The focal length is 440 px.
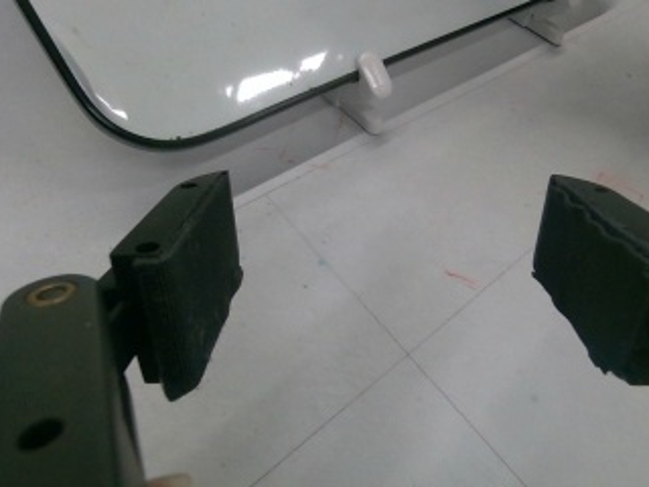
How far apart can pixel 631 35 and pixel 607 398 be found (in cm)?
29.2

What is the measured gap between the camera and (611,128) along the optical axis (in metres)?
0.24

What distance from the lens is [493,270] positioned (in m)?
0.18

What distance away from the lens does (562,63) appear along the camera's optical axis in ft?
0.92

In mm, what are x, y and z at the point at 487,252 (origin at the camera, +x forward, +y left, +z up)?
(187, -72, -4)

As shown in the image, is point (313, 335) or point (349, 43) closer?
point (313, 335)

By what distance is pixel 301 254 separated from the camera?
18.1cm

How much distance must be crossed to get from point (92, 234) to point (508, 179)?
188mm

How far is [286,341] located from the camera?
0.523ft

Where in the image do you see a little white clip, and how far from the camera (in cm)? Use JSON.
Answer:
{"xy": [374, 72], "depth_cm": 20.0}

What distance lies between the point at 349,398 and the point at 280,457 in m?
0.03

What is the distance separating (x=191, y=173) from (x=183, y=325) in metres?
0.13

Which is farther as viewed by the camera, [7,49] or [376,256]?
[7,49]

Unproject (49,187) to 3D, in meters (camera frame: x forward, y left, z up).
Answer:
(0.193, 0.114, 0.023)

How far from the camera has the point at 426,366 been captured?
0.514 ft

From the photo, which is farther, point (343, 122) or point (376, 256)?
point (343, 122)

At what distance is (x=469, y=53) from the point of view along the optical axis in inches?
10.85

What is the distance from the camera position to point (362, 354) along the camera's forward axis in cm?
15.8
